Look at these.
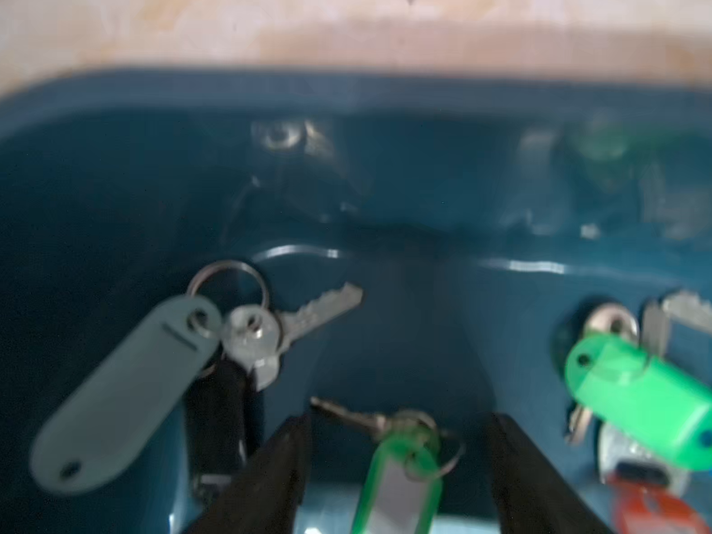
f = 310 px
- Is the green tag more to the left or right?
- Right.
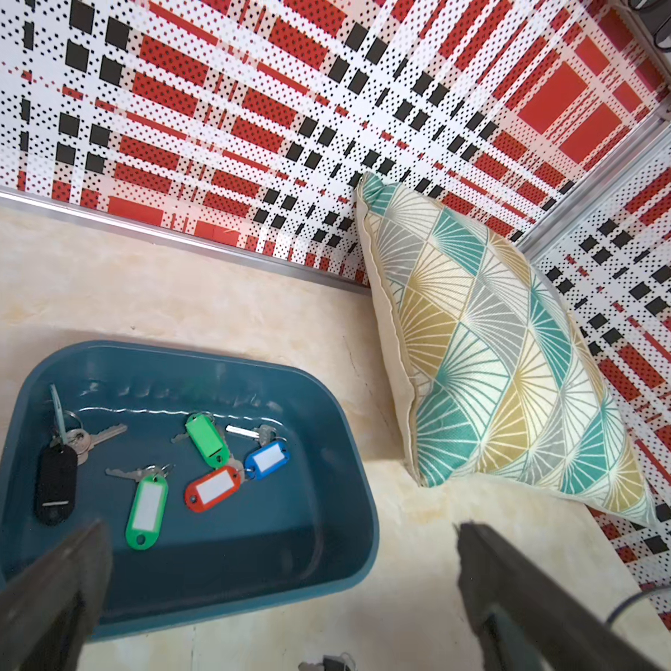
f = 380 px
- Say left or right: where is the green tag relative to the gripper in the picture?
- Left.
